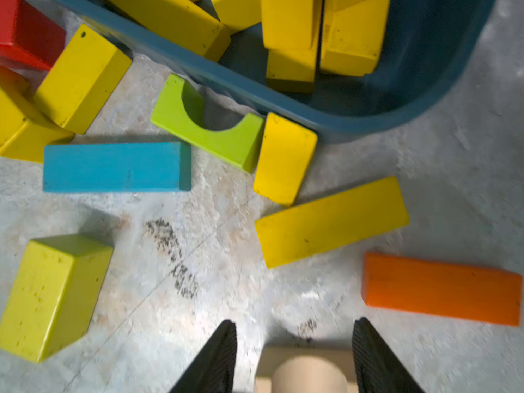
<question>From the camera's view, which way, left or right, would the gripper need to slide to meet the short cuboid at pixel (x=65, y=262)?</question>
<answer>left</answer>
<question>If x-coordinates increased from the right edge toward the left edge, would the short cuboid at pixel (x=65, y=262) have a higher x-coordinate than the small yellow wooden block at pixel (x=322, y=226)?</question>
<answer>yes</answer>
